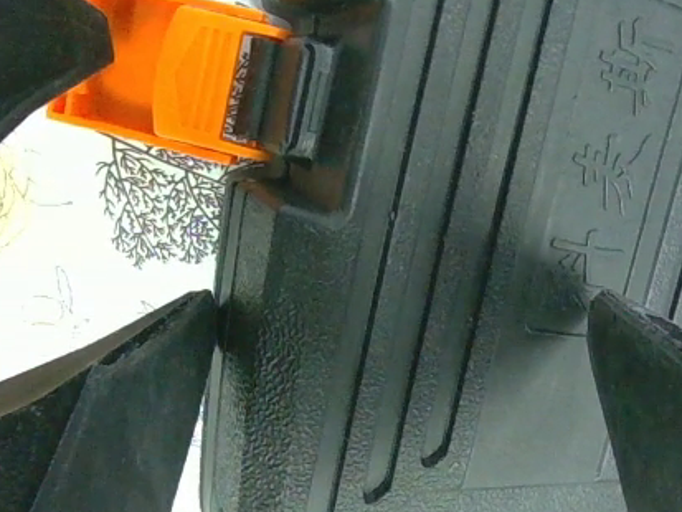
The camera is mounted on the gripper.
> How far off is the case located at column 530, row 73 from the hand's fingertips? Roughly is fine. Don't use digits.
six centimetres
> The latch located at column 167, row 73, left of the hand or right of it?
left
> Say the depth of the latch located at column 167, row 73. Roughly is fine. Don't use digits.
fourteen centimetres
